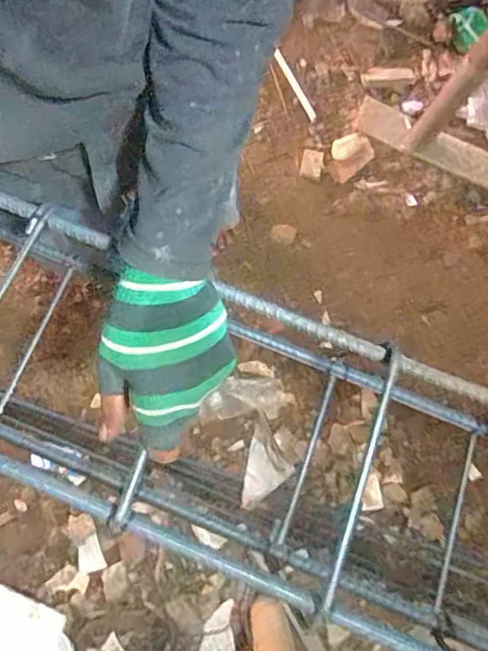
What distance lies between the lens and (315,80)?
1.41 m

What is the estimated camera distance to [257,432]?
132.4 cm

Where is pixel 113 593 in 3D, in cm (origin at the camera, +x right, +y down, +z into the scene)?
(-29.8, 58.1, 128.5)

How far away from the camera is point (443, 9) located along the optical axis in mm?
1495

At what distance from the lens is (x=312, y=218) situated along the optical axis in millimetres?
1381

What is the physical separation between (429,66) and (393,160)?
0.31 meters

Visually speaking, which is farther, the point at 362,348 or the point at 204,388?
the point at 362,348

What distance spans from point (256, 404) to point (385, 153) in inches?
28.26

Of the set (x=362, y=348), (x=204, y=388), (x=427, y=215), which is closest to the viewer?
(x=204, y=388)

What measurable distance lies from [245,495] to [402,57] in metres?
1.22

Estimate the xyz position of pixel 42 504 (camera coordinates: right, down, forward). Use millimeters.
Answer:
(-474, 407, 1297)

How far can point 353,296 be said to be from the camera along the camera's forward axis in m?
1.37

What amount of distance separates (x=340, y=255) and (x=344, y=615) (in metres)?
1.04

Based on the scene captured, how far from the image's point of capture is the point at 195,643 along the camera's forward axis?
1.30m

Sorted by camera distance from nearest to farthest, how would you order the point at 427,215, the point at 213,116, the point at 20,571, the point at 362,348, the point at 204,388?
the point at 213,116 < the point at 204,388 < the point at 362,348 < the point at 20,571 < the point at 427,215

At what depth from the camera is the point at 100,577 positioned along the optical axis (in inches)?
50.46

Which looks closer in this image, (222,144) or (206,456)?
(222,144)

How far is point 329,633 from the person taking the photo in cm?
134.3

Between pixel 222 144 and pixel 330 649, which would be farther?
pixel 330 649

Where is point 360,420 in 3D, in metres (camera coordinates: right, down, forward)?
(0.262, 0.205, 1.330)

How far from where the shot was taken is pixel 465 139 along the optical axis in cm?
141.5

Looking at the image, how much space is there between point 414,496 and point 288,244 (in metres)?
0.64

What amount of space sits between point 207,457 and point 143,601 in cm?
33.3
